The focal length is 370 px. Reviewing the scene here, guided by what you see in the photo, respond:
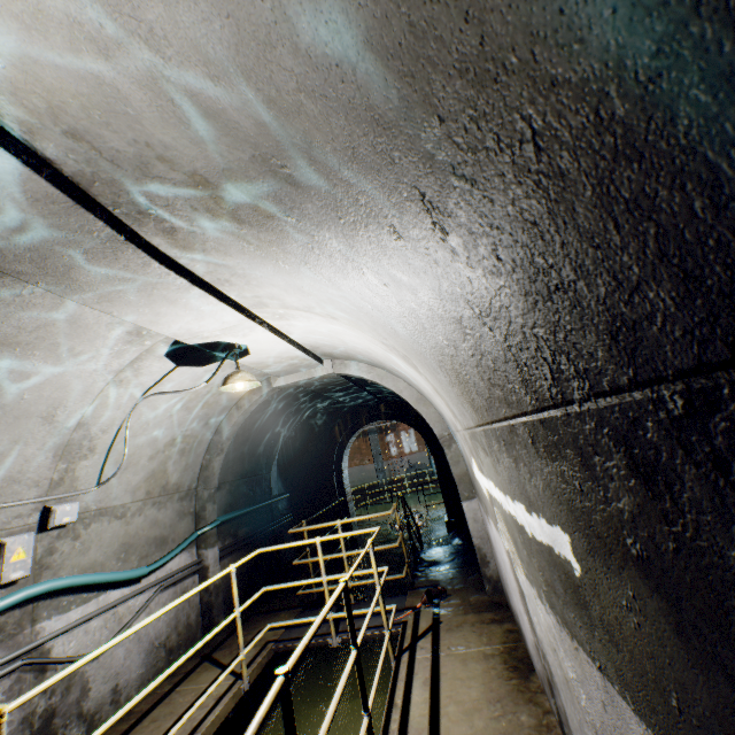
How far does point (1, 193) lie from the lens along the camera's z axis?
1731 millimetres

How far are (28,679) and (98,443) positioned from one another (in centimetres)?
219

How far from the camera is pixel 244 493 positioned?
7652 mm

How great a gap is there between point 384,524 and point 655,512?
16136mm

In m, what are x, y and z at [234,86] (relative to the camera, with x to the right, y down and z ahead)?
(-0.37, -0.78, 1.02)

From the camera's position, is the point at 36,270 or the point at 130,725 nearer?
the point at 36,270

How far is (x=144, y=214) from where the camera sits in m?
2.14

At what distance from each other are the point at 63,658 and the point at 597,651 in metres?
4.95

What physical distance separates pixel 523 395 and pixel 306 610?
21.2 feet

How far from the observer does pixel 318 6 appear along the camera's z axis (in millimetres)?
648

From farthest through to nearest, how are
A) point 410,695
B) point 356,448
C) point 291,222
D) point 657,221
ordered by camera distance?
point 356,448
point 410,695
point 291,222
point 657,221

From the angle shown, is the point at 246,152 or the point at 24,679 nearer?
the point at 246,152

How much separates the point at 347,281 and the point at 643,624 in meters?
1.78

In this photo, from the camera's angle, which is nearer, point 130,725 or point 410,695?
point 410,695

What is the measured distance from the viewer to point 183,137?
4.68ft

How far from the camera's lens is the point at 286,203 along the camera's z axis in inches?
61.2

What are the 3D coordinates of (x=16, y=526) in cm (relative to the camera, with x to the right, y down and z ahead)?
(-338, 153, 354)

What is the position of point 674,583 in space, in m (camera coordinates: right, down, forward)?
(0.57, 0.40, 0.68)

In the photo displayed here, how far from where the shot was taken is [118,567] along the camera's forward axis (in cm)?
457

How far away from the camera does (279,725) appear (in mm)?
4703

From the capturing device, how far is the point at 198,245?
2.46 m

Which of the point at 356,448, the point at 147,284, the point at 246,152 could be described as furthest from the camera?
the point at 356,448

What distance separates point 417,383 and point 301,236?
9.57 feet
